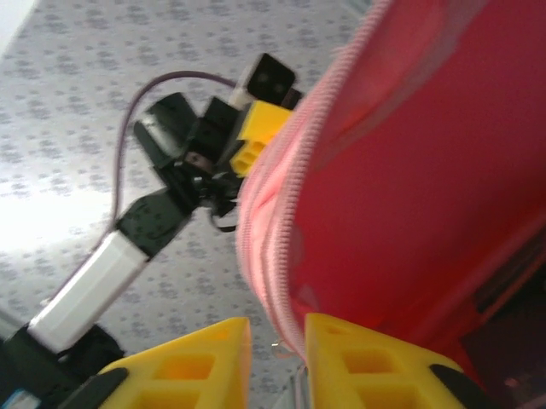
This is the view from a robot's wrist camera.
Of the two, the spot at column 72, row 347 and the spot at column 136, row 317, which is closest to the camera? the spot at column 72, row 347
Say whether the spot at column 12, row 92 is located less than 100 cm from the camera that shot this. yes
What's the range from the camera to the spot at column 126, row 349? 76.6 cm
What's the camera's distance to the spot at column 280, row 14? 71.4 cm
